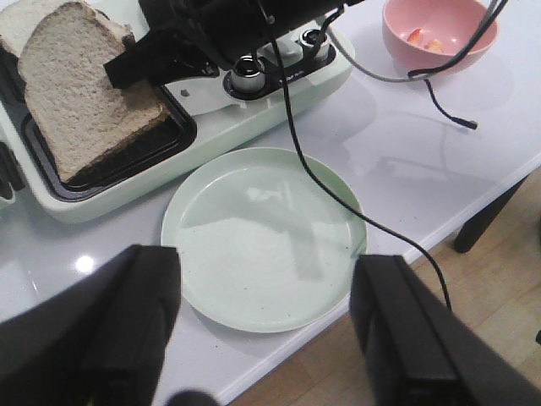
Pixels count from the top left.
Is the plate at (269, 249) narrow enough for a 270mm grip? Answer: yes
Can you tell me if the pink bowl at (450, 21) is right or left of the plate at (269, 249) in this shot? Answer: right
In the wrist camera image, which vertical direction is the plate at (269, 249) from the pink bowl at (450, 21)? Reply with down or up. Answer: down
